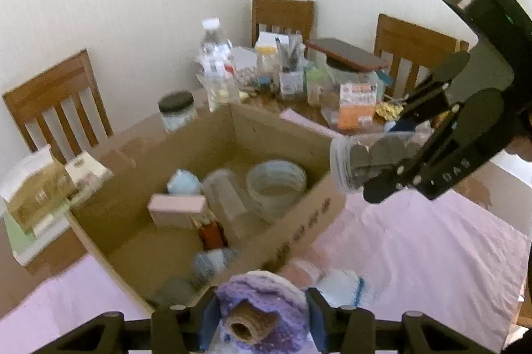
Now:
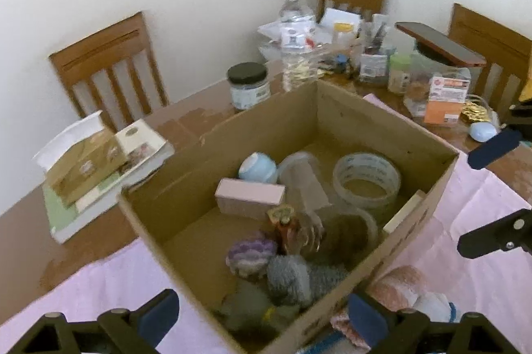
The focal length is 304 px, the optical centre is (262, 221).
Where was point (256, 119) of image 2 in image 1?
[178, 141]
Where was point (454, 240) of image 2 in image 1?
[366, 224]
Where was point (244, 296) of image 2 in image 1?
[173, 287]
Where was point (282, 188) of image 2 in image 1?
[203, 198]
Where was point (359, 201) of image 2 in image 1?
[269, 201]
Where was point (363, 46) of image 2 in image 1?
[281, 65]
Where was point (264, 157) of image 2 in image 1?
[187, 173]
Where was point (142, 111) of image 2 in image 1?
[89, 143]
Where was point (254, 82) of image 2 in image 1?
[181, 109]
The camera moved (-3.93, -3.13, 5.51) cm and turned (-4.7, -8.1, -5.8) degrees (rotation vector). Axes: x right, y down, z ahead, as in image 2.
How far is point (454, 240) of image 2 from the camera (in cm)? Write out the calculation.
Match in image 1: (366, 224)
Lens distortion: too large to triangulate
Depth ≈ 31.8 cm
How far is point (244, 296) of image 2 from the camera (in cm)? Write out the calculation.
Match in image 1: (173, 287)
Lens distortion: small
Corrected for the turn = (173, 287) rotated by (4.7, 8.1, 5.8) degrees = (214, 253)
Parallax in y = 253 - 296 = -43 px
Pixels from centre = 253 - 221 = 32 px
Depth = (focal length * move down - pixels from centre * move ahead) / parallax = (304 * (-3.13) - 32 * 5.51) / (-43) = (-951.52 - 176.32) / (-43) = -1127.84 / (-43) = 26.2 cm
